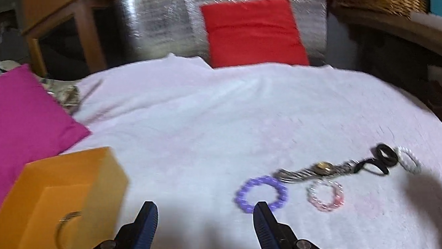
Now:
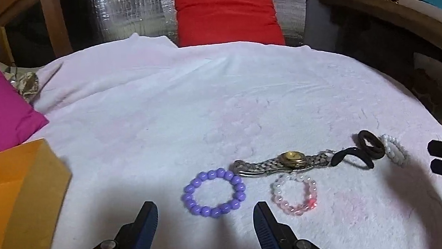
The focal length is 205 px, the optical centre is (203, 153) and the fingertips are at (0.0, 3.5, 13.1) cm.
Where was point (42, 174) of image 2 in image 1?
[107, 178]
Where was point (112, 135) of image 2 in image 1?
[163, 148]
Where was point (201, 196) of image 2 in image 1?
[252, 198]
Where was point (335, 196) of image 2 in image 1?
[357, 197]
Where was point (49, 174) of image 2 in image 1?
[113, 178]
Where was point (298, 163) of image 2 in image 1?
[327, 171]
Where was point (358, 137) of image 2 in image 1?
[376, 149]
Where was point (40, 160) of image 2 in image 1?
[106, 165]
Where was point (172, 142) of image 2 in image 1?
[222, 154]
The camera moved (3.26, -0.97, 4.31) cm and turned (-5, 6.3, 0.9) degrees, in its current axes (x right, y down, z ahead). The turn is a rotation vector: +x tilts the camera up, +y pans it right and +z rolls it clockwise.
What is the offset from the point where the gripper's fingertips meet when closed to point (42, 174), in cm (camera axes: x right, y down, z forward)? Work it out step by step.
Same point in image 1: (107, 178)
Lens distortion: too large to triangulate
Depth by eye ≈ 16.3 cm
Right of the camera ≈ -16.8 cm
Down from the camera ≈ 2.2 cm
From the fingertips = (right, down, depth) - fingertips = (-16.8, 2.2, 16.3) - (0.0, 3.5, 13.1) = (-16.8, -1.3, 3.2) cm
Between the fingers? no
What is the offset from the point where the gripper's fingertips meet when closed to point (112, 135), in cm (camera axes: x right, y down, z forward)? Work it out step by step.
Same point in image 1: (163, 148)
Lens distortion: too large to triangulate
Depth by eye ≈ 27.8 cm
Right of the camera ≈ -13.3 cm
Down from the camera ≈ -2.6 cm
From the fingertips = (right, down, depth) - fingertips = (-13.3, -2.6, 27.8) - (0.0, 3.5, 13.1) = (-13.3, -6.1, 14.7) cm
Between the fingers? no
